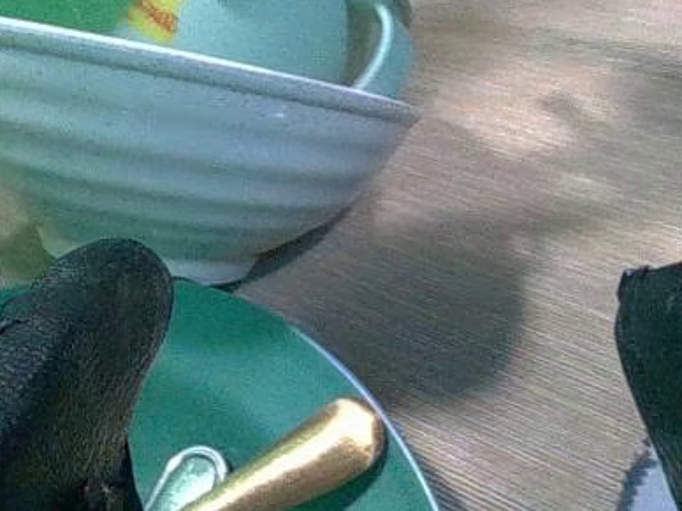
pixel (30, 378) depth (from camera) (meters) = 0.066
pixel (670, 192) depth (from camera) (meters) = 0.248
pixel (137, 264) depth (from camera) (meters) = 0.093
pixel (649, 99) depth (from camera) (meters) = 0.282
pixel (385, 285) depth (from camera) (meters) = 0.245
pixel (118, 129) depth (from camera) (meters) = 0.166
